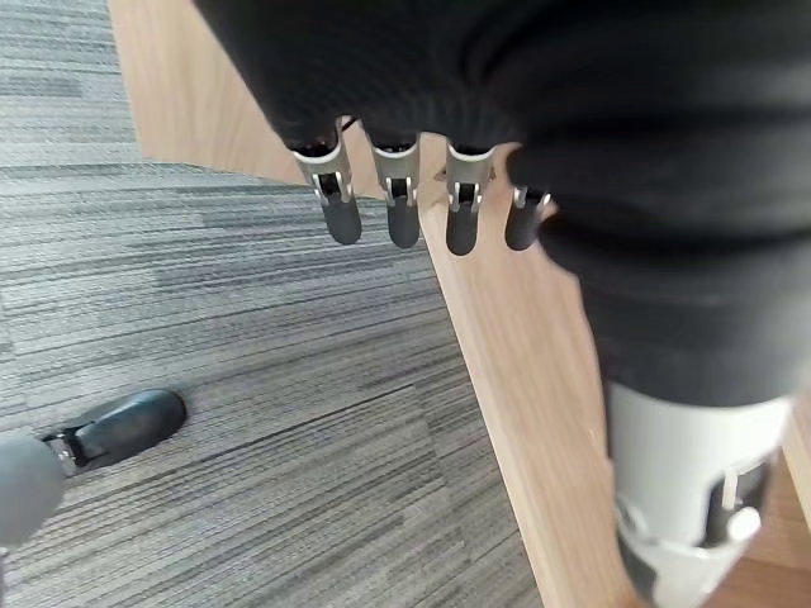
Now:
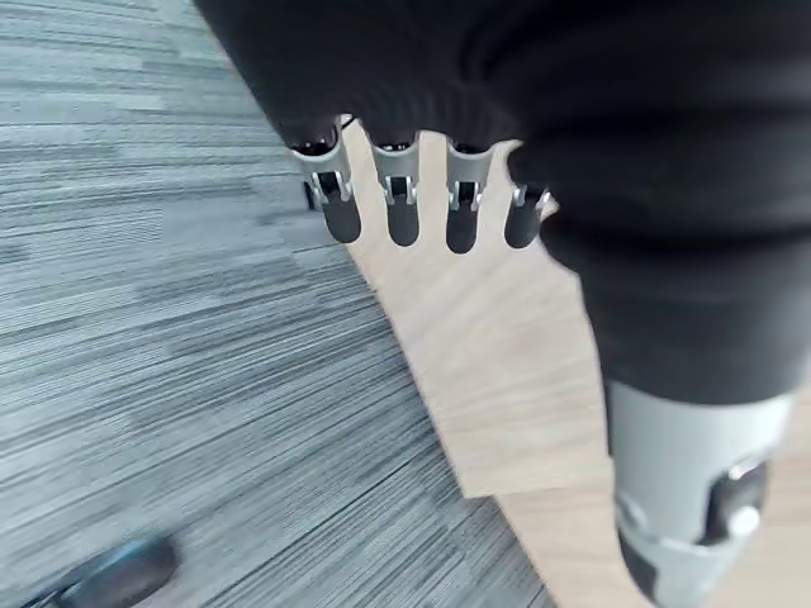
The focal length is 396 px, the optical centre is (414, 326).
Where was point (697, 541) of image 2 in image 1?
on the gripper
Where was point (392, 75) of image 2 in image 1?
on the gripper
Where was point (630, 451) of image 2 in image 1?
on the gripper
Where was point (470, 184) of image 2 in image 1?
on the gripper
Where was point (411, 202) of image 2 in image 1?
on the gripper
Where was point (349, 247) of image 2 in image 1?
hidden
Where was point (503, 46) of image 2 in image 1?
on the gripper
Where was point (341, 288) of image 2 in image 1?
hidden
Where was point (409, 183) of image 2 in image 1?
on the gripper
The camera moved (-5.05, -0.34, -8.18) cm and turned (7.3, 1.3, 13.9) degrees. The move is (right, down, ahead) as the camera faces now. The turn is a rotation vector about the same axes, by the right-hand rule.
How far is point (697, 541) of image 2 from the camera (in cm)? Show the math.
In image 1: it moves with the camera, so can't triangulate
Depth by eye ≈ 7.5 cm
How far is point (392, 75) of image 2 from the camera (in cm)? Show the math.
In image 1: it moves with the camera, so can't triangulate
Depth by eye ≈ 6.9 cm
